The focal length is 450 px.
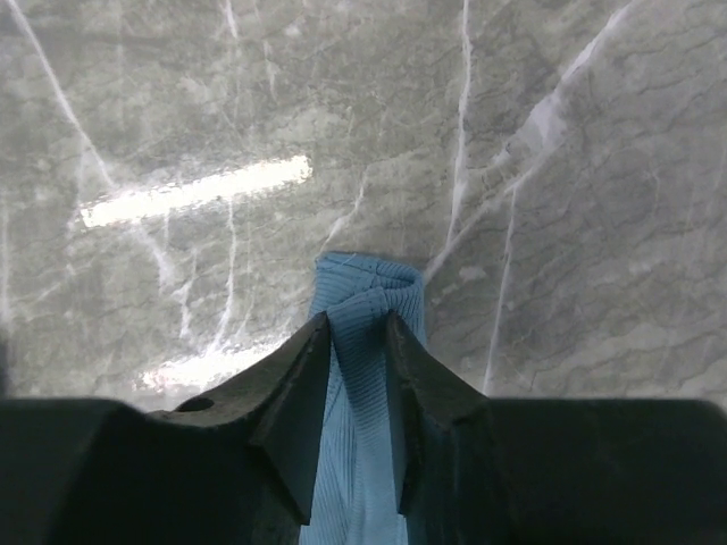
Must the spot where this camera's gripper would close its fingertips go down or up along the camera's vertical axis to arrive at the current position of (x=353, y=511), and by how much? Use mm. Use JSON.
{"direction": "down", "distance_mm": 74}

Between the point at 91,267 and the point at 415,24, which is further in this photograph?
the point at 91,267

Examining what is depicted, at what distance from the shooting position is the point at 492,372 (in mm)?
166

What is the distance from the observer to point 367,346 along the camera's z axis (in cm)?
15.2

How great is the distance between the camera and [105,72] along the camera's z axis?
0.483 ft

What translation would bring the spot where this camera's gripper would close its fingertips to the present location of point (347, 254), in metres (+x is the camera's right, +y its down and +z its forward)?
(-0.004, -0.024, 0.008)

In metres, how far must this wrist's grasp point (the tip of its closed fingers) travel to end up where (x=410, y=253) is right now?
0.032

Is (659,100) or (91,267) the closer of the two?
(659,100)

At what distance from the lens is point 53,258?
0.535 feet

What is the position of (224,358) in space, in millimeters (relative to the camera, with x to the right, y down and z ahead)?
(-56, 33, 169)

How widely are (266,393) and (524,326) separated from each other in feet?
0.356

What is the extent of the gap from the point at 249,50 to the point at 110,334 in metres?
0.116

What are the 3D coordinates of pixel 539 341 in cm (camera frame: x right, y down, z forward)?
(6.1, 2.6, 16.3)

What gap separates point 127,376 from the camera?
0.567ft

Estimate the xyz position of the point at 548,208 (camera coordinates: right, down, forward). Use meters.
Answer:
(0.060, -0.021, 0.152)

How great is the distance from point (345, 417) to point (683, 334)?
0.126 metres

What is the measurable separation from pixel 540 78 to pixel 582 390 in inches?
4.41

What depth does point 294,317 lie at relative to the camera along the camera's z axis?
0.539 feet

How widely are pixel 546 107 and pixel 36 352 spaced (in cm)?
20.8

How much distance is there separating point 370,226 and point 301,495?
0.090m

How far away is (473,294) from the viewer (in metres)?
0.160

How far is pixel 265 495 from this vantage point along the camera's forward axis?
0.217ft

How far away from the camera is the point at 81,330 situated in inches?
6.66

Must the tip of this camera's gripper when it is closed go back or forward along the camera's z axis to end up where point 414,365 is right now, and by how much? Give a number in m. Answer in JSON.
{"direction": "back", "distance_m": 0.050}
